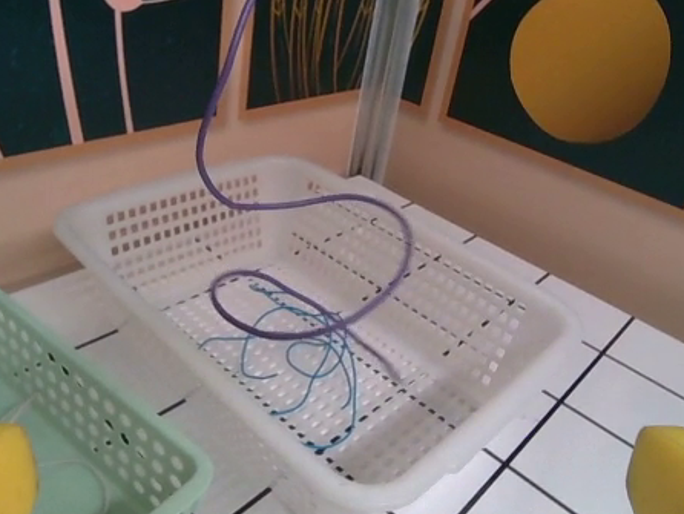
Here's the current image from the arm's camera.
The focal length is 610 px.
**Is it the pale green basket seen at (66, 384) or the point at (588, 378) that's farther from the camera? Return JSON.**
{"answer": "point at (588, 378)"}

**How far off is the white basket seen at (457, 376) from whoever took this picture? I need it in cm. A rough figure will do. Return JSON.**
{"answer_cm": 52}

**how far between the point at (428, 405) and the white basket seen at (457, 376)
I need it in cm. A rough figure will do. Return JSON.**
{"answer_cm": 4}

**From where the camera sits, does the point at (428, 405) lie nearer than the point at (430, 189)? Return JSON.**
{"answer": true}

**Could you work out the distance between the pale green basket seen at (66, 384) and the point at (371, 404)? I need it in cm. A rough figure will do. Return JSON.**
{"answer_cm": 23}

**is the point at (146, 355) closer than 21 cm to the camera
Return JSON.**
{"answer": false}

